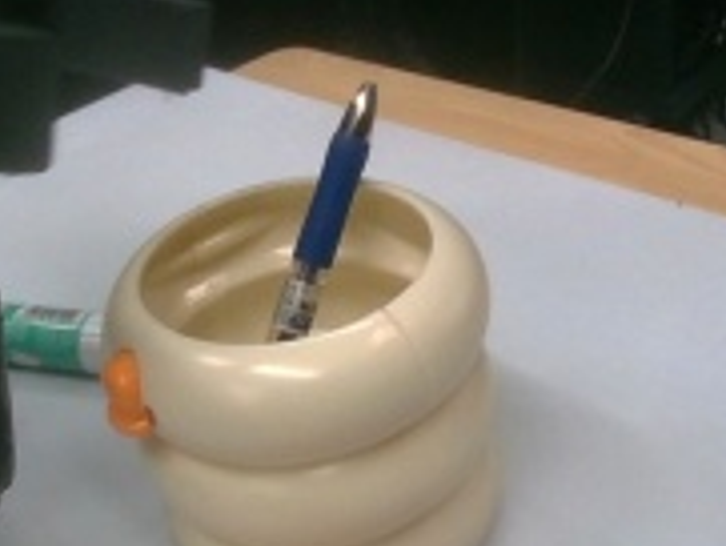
In this image, the depth of point (274, 246) is roughly 0.273 meters.
Relative to the camera, point (607, 319) sits at a depth of 0.344 meters.
The nearer to the camera, of point (314, 411) and point (475, 202), is point (314, 411).
The distance from the camera to point (439, 186) is 0.450 meters.
Point (375, 467) appears at a camera distance of 0.210 meters.
